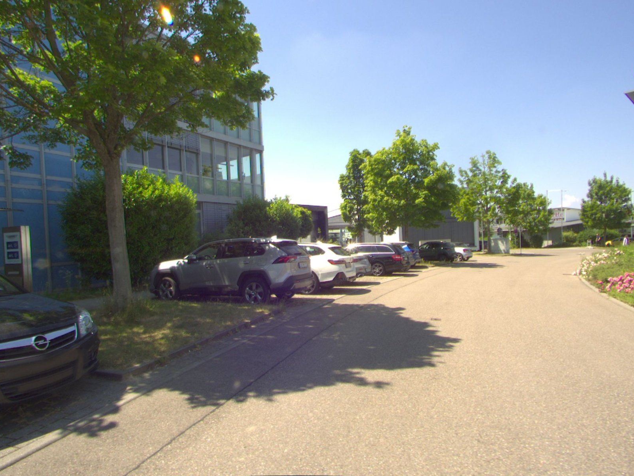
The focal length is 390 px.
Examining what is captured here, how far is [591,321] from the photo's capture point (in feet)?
26.0

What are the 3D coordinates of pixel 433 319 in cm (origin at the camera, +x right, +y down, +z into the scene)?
(236, 159, 806)

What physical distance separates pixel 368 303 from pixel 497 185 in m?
33.5

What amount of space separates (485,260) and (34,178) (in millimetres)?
30346

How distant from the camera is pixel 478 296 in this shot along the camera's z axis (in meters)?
11.6

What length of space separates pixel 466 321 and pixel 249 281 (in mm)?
4845

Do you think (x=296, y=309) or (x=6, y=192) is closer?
(x=296, y=309)

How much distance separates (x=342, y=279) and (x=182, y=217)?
6702 millimetres

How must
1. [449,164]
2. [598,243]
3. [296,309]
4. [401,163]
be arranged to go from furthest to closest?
[598,243]
[401,163]
[449,164]
[296,309]

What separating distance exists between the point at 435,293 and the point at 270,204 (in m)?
11.5

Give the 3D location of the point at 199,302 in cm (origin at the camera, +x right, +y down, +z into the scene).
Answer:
(-316, 167, 1022)

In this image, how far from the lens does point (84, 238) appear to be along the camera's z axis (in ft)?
40.6

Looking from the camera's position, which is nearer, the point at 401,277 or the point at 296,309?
the point at 296,309

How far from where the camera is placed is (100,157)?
811 cm

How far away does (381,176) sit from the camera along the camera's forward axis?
83.8ft

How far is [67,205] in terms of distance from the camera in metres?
12.9

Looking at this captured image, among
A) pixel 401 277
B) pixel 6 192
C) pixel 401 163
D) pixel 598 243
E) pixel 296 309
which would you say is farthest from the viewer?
pixel 598 243

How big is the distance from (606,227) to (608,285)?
53662 mm

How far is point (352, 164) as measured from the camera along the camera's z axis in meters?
29.9

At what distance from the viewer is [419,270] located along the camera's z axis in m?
22.0

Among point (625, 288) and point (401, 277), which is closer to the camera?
point (625, 288)

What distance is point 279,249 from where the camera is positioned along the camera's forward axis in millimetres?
9336

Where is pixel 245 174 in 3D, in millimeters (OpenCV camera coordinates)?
(-4805, -4075, 25815)
